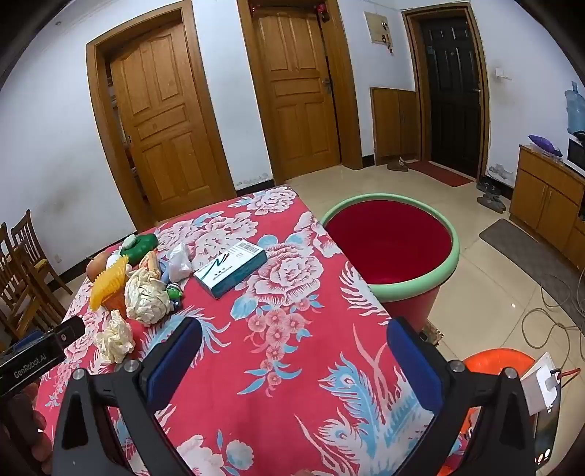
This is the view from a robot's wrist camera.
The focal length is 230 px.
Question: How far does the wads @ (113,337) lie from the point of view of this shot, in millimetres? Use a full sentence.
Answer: The wads @ (113,337) is at a depth of 178 millimetres.

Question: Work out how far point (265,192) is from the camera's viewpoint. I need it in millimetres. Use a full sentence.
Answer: From the lens, point (265,192) is about 514 millimetres away.

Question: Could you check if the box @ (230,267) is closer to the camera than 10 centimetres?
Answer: No.

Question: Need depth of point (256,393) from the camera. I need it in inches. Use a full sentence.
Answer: The camera sees point (256,393) at a depth of 6.3 inches.

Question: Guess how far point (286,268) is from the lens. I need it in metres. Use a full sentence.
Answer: The camera sees point (286,268) at a depth of 0.285 metres.

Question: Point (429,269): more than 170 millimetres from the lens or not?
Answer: Yes.

